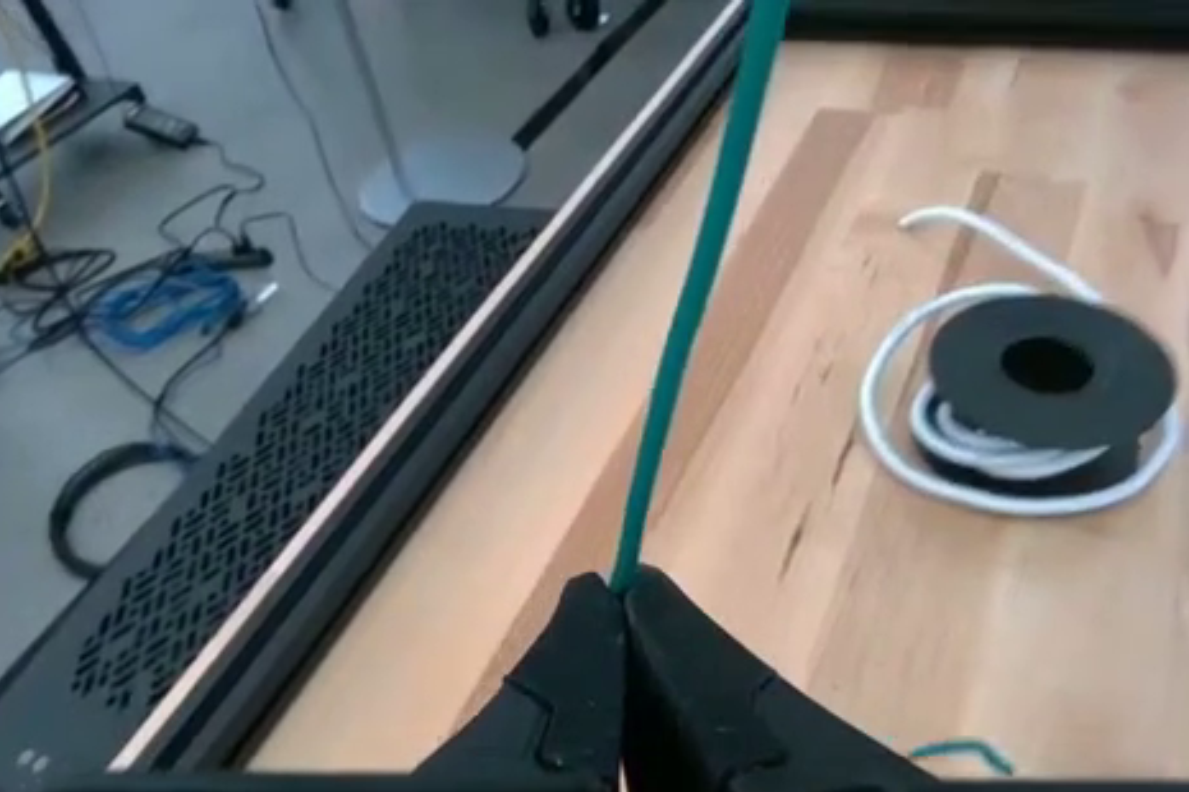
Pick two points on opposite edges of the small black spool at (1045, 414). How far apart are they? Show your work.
Physical size ~ 6.6 cm
Endpoints: (1034, 496), (1063, 296)
Apparent size = sqrt((1063 - 1034)**2 + (496 - 296)**2) = 202 px
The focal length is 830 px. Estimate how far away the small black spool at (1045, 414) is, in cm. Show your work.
Distance = focal length * physical size / apparent size = 830 * 6.6 / 202 = 27.1 cm
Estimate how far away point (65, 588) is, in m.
1.329
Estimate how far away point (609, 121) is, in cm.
196.7
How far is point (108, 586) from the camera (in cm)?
55.1
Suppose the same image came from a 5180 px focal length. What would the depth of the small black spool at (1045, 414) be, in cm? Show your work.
Distance = focal length * physical size / apparent size = 5180 * 6.6 / 202 = 169.2 cm
